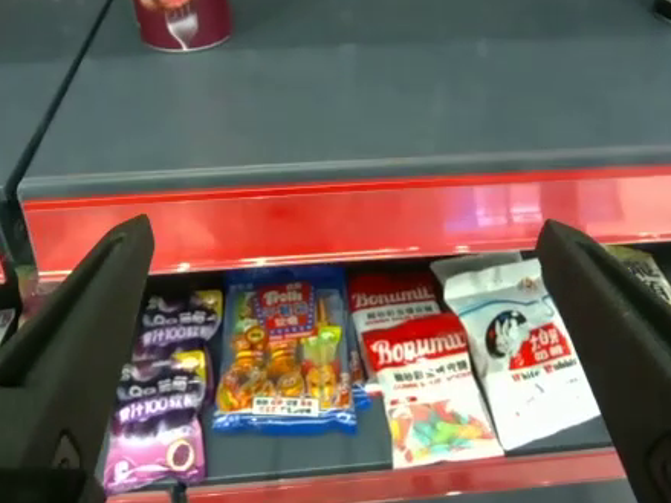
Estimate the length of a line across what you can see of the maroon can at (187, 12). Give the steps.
True size ≈ 6.1 cm
Opposite edges: (136, 12), (230, 12)
Size in the image = 230 - 136 = 94 px
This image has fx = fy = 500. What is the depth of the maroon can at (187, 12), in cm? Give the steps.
Depth = focal length × true size / size in the image = 500 × 6.1 / 94 = 32.4 cm
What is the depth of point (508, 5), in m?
0.387
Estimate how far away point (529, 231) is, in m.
0.254
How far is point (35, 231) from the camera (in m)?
0.241
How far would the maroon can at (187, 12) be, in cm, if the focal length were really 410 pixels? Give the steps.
Depth = focal length × true size / size in the image = 410 × 6.1 / 94 = 26.6 cm
